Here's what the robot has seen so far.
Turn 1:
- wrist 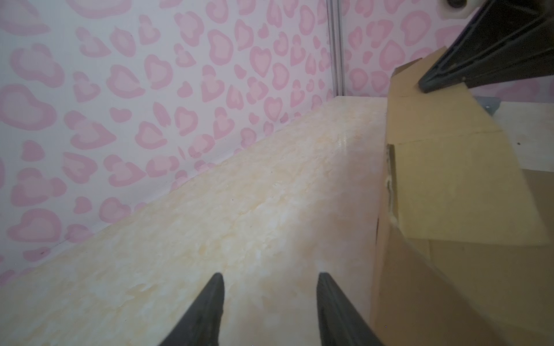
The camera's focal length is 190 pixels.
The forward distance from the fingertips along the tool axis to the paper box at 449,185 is 2.2 centimeters.
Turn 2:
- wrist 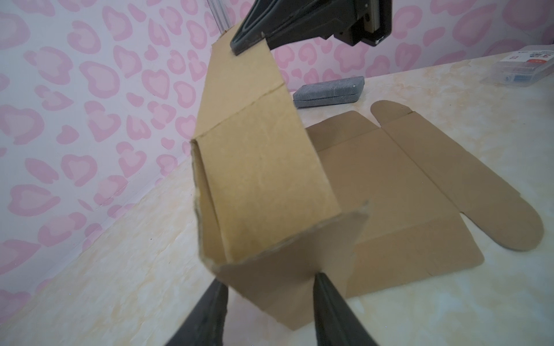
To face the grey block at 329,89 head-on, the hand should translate 14.3 centimeters right and 4.8 centimeters up.
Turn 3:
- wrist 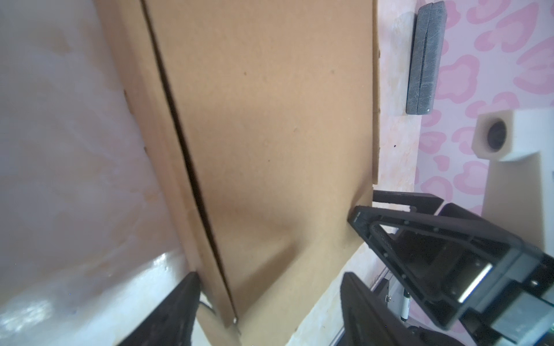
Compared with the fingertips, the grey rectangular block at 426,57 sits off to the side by 26.6 centimeters right.
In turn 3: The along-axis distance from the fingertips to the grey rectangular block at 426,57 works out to 30.4 centimeters.
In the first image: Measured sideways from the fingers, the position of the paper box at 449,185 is 9.1 centimeters right.
